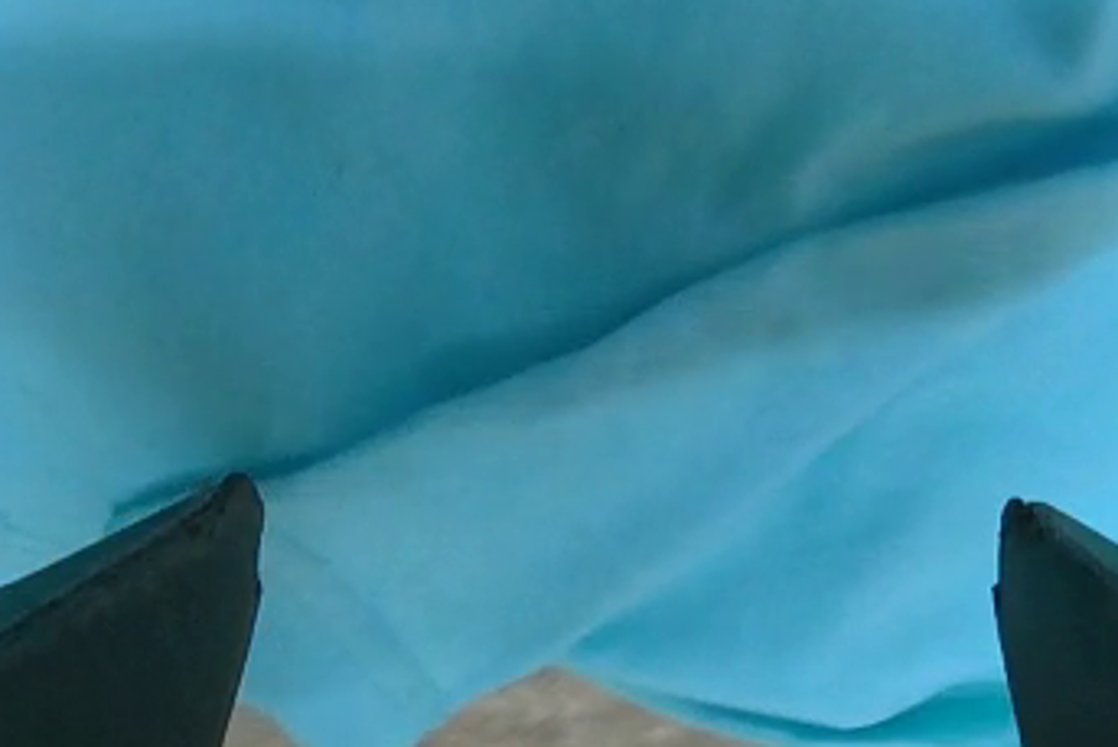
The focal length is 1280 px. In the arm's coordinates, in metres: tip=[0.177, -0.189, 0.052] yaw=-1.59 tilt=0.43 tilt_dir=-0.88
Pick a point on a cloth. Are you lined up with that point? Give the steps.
Cloth: at (656, 92)
Going straight down, the gripper lands at: (541, 332)
Offset right in the picture ≈ 0.016 m
Offset up in the picture ≈ 0.034 m
Picture right, in the arm's axes = (cos(yaw), sin(yaw)) = (cos(-1.59), sin(-1.59)) = (-0.019, -1.000)
Picture up, in the arm's axes = (-sin(yaw), cos(yaw)) = (1.000, -0.019)
Move = offset right * picture right + offset up * picture up = 0.016 * (-0.019, -1.000) + 0.034 * (1.000, -0.019) = (0.034, -0.017) m
Goal = tip + move = (0.177, -0.189) + (0.034, -0.017) = (0.211, -0.206) m
Distance to move = sqrt(0.034^2 + (-0.017)^2) = 0.038 m
Lined up (within 0.02 m)? 0.038 >= 0.02, so no
